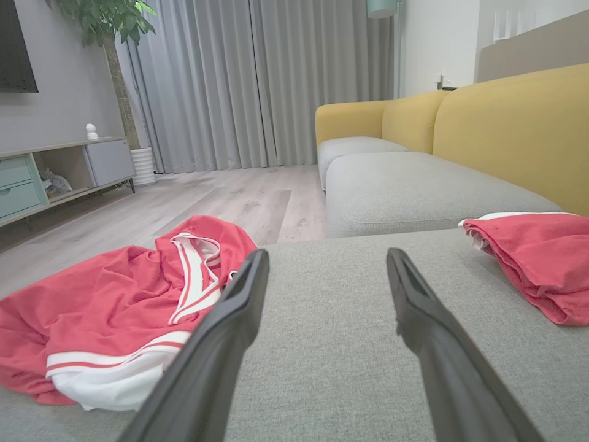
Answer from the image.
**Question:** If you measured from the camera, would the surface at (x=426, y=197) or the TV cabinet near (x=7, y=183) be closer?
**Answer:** The surface at (x=426, y=197).

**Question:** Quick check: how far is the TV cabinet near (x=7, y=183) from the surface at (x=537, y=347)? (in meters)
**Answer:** Around 2.34 m.

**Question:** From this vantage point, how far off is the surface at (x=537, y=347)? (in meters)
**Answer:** Around 0.22 m.

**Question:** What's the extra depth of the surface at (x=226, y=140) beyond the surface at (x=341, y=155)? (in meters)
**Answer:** Around 1.99 m.

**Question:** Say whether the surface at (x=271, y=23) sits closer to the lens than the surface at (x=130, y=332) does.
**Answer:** No.

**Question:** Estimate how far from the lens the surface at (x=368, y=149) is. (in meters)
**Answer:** Around 1.86 m.

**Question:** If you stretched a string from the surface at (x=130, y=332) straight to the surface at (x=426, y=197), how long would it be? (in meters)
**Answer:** Around 0.68 m.

